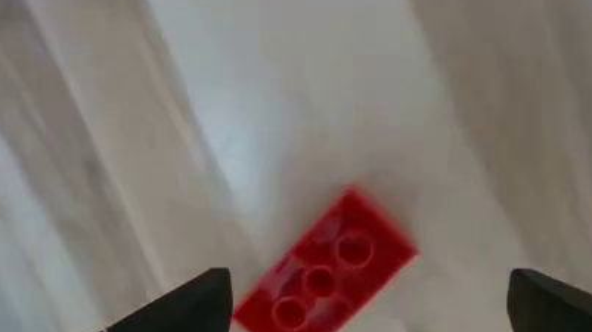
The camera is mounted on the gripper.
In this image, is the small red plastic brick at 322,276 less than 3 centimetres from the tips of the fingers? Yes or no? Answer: No
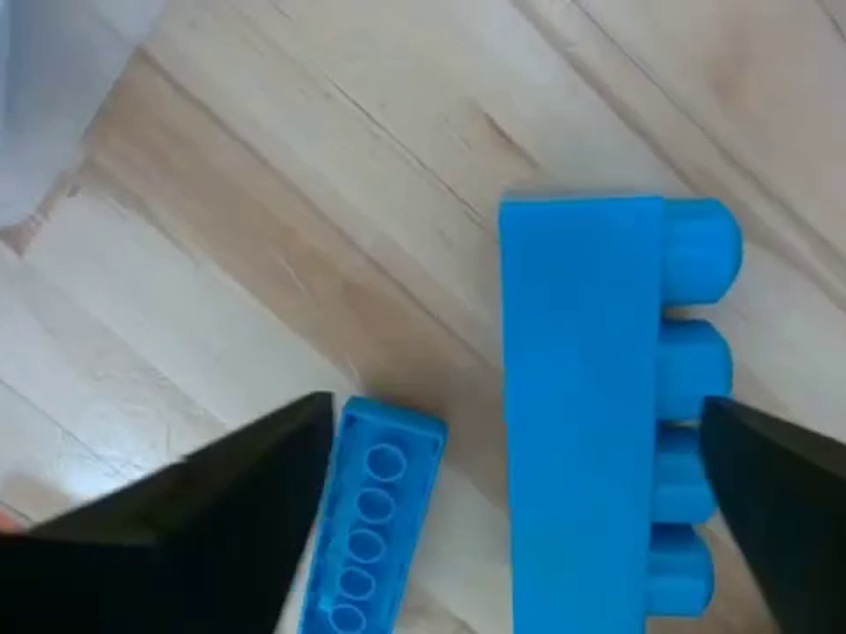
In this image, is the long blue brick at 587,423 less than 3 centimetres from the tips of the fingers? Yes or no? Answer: No
